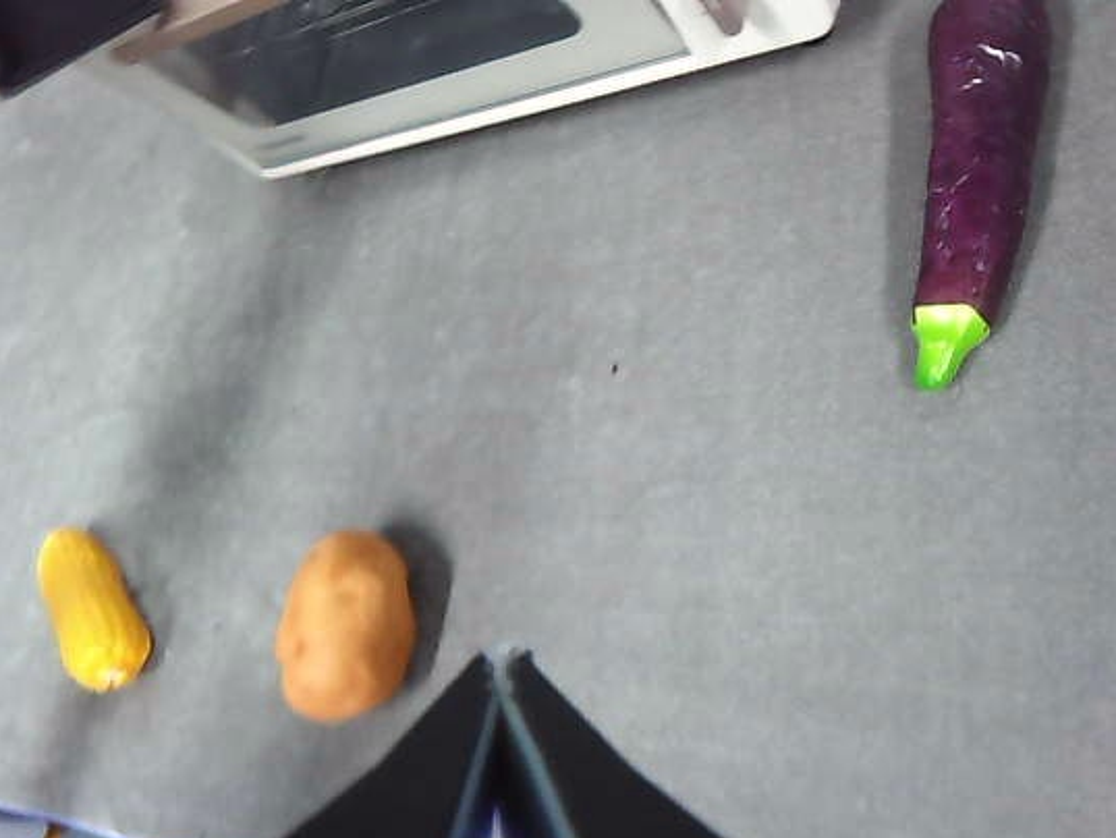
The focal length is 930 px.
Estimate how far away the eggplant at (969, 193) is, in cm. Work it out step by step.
Physical size ≈ 3.7 cm
Edges: (927, 191), (1029, 197)
Apparent size = √((1029 - 927)² + (197 - 191)²) = 102 px
Distance from the camera = focal length · physical size / apparent size = 930 · 3.7 / 102 = 33.7 cm
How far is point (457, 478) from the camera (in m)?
0.482
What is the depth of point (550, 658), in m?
0.423
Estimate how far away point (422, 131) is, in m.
0.523
